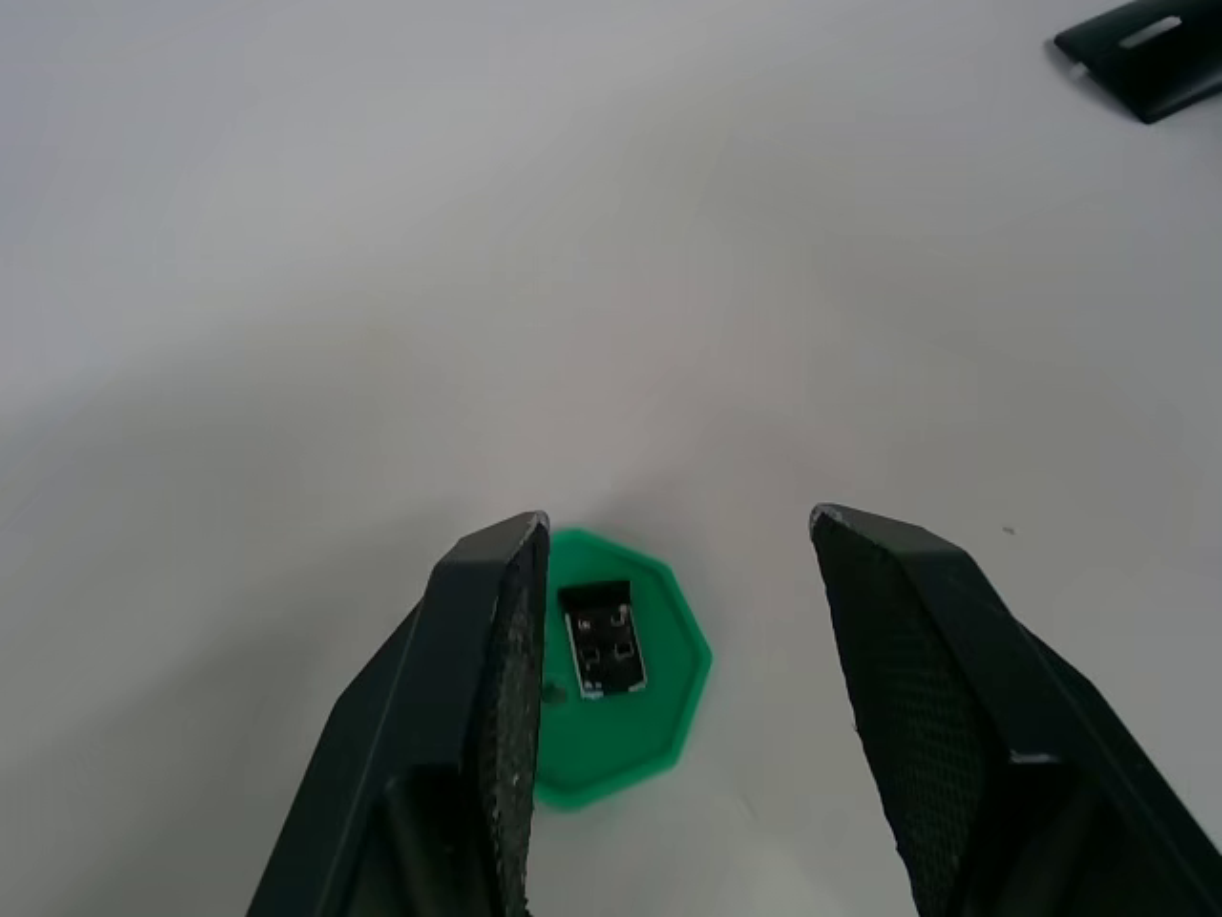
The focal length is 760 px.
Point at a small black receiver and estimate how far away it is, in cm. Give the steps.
Location: (602, 640)
Endpoints: (593, 582), (612, 694)
Size in the image = √((612 − 593)² + (694 − 582)²) = 114 px
Physical size ≈ 2.0 cm
Depth = focal length × physical size ÷ size in the image = 760 × 2.0 ÷ 114 = 13.3 cm
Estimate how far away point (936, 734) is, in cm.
6.6
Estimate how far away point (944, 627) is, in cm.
6.6
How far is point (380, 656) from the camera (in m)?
0.066
